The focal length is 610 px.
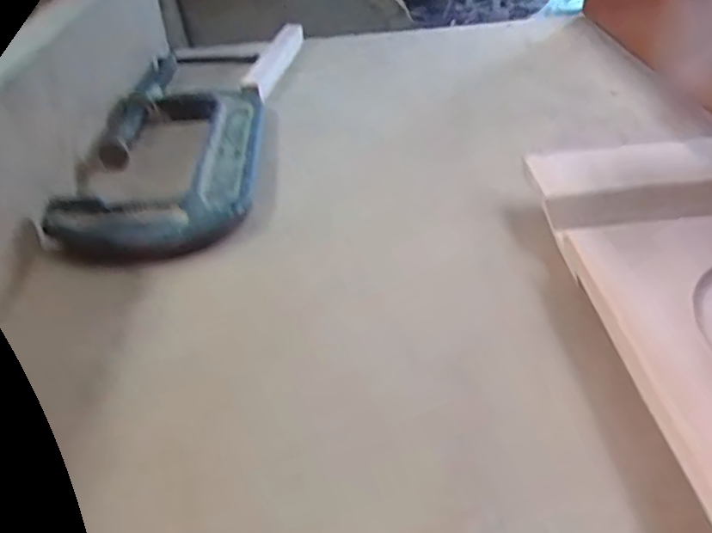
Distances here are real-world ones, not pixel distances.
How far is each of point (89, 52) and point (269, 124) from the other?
348mm

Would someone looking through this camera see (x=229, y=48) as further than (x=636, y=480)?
Yes

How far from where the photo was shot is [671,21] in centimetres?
72.3

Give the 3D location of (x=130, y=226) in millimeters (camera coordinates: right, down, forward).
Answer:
(-138, -25, 372)

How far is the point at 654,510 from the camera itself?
217mm

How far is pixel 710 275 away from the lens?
26.2cm

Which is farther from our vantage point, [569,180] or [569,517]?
[569,180]

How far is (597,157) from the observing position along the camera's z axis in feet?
1.14

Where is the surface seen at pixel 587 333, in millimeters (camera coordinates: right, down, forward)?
(112, 32, 294)

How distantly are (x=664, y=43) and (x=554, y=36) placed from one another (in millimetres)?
207

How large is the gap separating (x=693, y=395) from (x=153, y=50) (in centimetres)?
68.7

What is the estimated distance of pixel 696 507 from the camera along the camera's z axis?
0.699 ft

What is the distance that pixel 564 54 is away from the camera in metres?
0.59

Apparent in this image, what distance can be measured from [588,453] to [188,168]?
38.9 centimetres

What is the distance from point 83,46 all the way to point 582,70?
1.750 ft

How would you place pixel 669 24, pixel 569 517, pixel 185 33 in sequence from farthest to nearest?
pixel 185 33, pixel 669 24, pixel 569 517

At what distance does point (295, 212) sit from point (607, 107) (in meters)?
0.27

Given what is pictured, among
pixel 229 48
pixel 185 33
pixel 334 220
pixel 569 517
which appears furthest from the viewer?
pixel 185 33

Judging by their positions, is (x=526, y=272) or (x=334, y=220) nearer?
(x=526, y=272)

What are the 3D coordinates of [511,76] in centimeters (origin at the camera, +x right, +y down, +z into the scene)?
(14.6, -17.8, 57.0)

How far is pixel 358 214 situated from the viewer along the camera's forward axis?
38.8cm

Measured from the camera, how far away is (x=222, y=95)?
530 mm

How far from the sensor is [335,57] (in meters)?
0.64
